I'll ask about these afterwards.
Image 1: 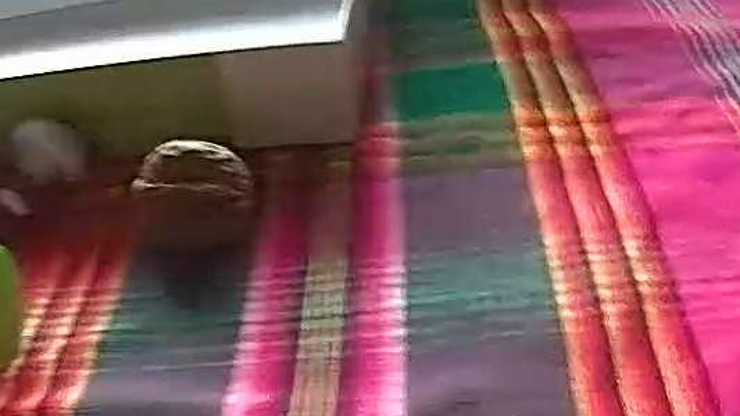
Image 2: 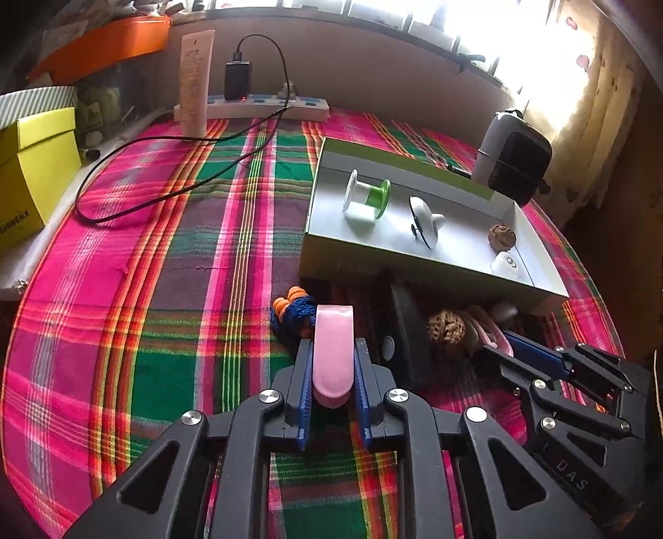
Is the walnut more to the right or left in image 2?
right

